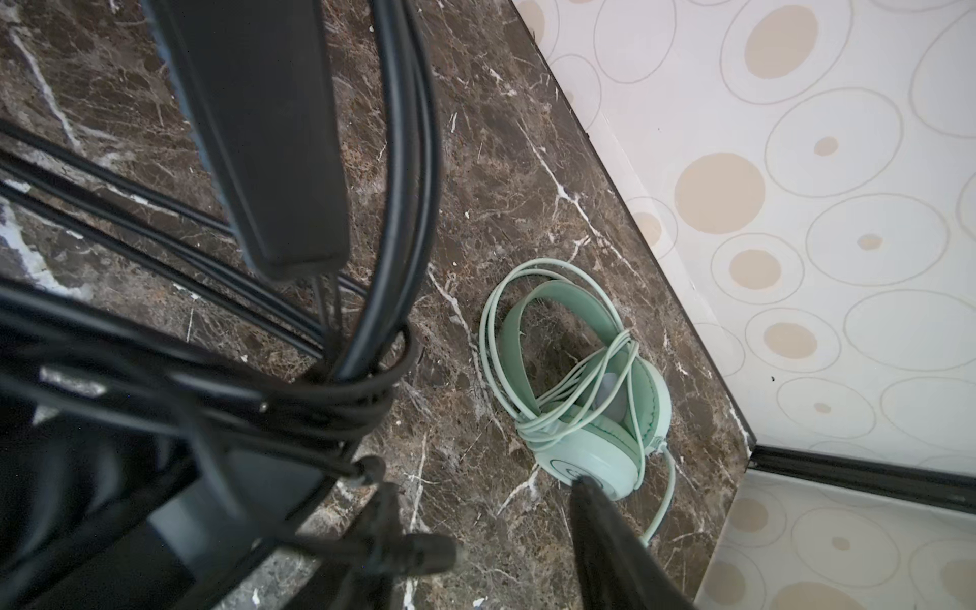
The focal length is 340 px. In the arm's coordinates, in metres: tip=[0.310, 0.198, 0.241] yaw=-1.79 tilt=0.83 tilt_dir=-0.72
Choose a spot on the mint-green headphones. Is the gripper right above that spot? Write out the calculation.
Mint-green headphones: pixel (598, 441)
Spot straight below the gripper: (357, 426)
Gap right in the picture ≈ 0.182 m
Gap up in the picture ≈ -0.014 m
Picture right, in the arm's axes = (cos(yaw), sin(yaw)) = (cos(-1.79), sin(-1.79)) = (-0.217, -0.976)
Picture up, in the arm's axes = (-sin(yaw), cos(yaw)) = (0.976, -0.217)
Move = gap right × picture right + gap up × picture up = 0.182 × (-0.217, -0.976) + (-0.014) × (0.976, -0.217) = (-0.053, -0.175) m
Target = tip + move = (0.310, 0.198) + (-0.053, -0.175) = (0.257, 0.023) m
Distance to move = √((-0.053)² + (-0.175)²) = 0.183 m
Lined up (within 0.02 m)? 0.183 ≥ 0.02, so no
